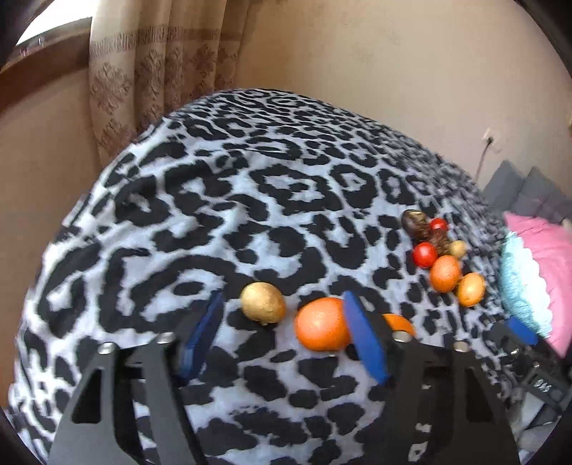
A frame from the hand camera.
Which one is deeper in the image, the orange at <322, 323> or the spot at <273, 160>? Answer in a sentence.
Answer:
The spot at <273, 160> is further away.
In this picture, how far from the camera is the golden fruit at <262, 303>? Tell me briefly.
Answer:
Maybe 12.9 cm.
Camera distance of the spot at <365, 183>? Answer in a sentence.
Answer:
The spot at <365, 183> sits about 26.8 cm away.
